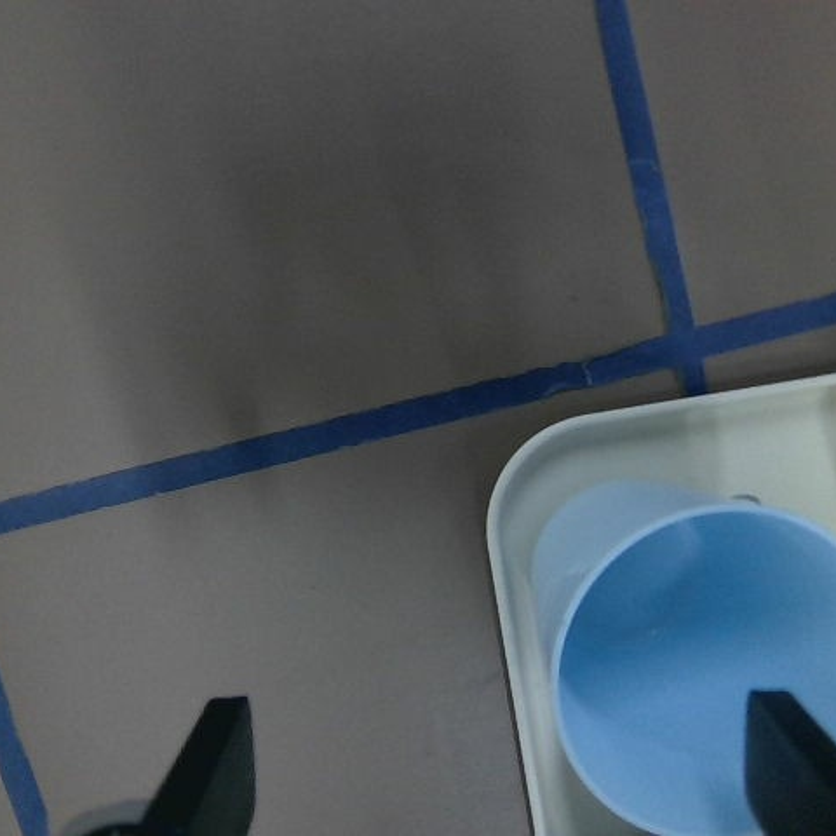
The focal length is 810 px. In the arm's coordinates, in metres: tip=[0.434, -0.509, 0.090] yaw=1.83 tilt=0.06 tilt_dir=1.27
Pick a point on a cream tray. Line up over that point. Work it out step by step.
Cream tray: pixel (511, 575)
Spot straight below the gripper: (457, 566)
Gap right in the picture ≈ 0.017 m
Gap up in the picture ≈ -0.002 m
Picture right, in the arm's axes = (cos(yaw), sin(yaw)) = (cos(1.83), sin(1.83)) = (-0.256, 0.967)
Picture up, in the arm's axes = (-sin(yaw), cos(yaw)) = (-0.967, -0.256)
Move = gap right · picture right + gap up · picture up = 0.017 · (-0.256, 0.967) + (-0.002) · (-0.967, -0.256) = (-0.002, 0.017) m
Goal = tip + move = (0.434, -0.509) + (-0.002, 0.017) = (0.432, -0.492) m
Distance to move = √((-0.002)² + 0.017²) = 0.017 m
Lined up to begin with (within 0.02 m)? 0.017 < 0.02, so yes
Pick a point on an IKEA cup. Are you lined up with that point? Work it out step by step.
IKEA cup: pixel (718, 676)
Spot straight below the gripper: (457, 566)
Gap right in the picture ≈ 0.077 m
Gap up in the picture ≈ -0.032 m
Picture right, in the arm's axes = (cos(yaw), sin(yaw)) = (cos(1.83), sin(1.83)) = (-0.256, 0.967)
Picture up, in the arm's axes = (-sin(yaw), cos(yaw)) = (-0.967, -0.256)
Move = gap right · picture right + gap up · picture up = 0.077 · (-0.256, 0.967) + (-0.032) · (-0.967, -0.256) = (0.011, 0.083) m
Goal = tip + move = (0.434, -0.509) + (0.011, 0.083) = (0.445, -0.426) m
Distance to move = √(0.011² + 0.083²) = 0.084 m
Lined up (within 0.02 m)? 0.084 ≥ 0.02, so no
